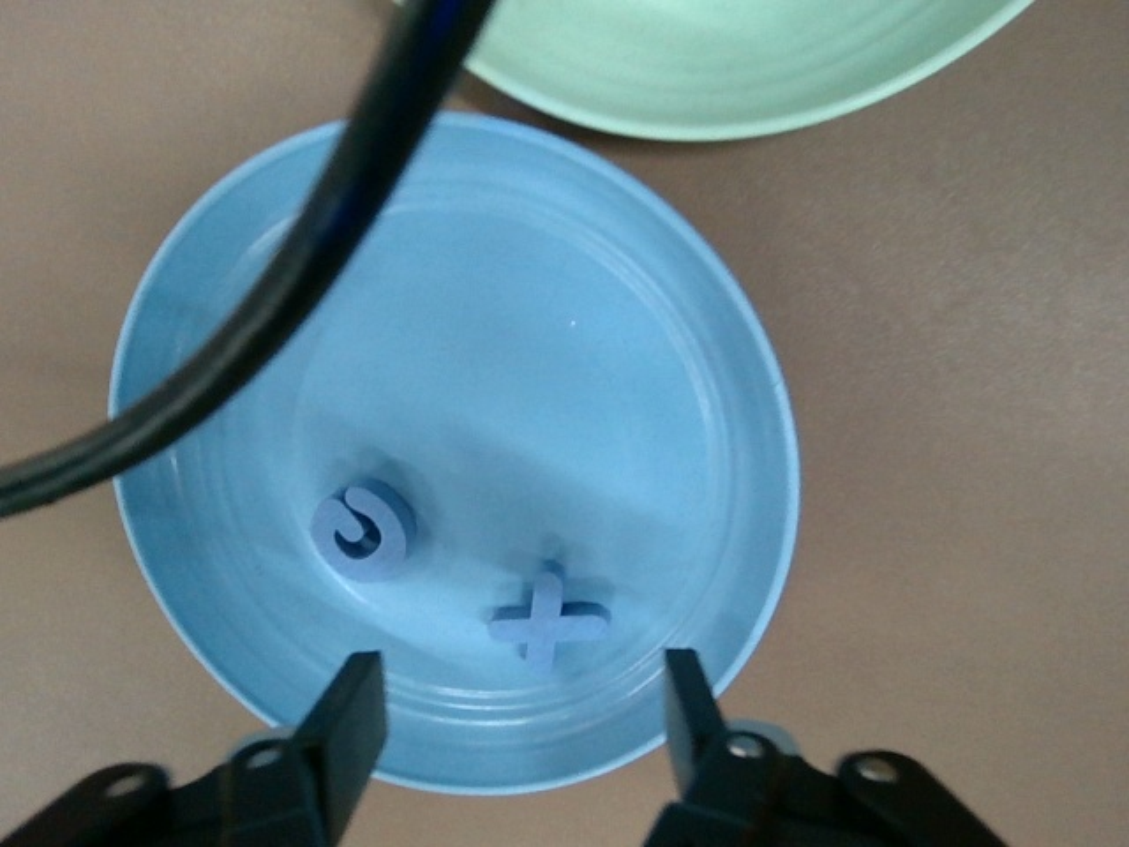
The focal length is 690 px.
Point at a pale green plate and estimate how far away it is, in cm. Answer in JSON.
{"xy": [648, 69], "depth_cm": 17.7}
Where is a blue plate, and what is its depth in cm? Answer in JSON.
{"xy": [535, 353], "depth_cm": 20.5}
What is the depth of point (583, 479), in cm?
21.3
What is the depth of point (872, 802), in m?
0.10
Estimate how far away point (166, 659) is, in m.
0.26
